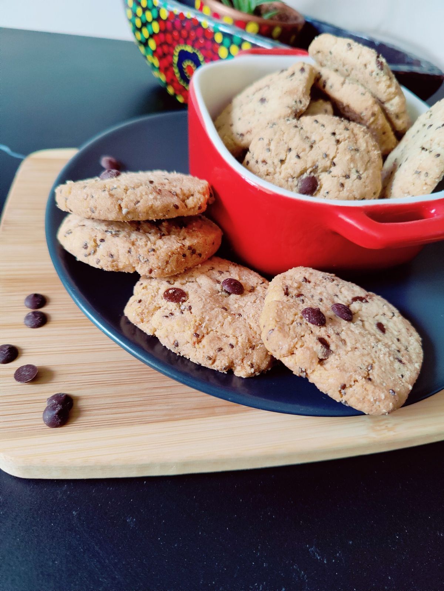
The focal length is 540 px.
Input: How far is the red dish handle @ [273, 51] from the chocolate chip cookie @ [141, 244]?
Output: My estimate is 5.0 in.
Input: Guess how far the cookie with chocolate chips @ [342, 339] is from the lens.
Output: 7.9 in or so.
Input: From the camera's point of view, is the chocolate chip cookie @ [141, 244] more than 15 in away?
Output: No
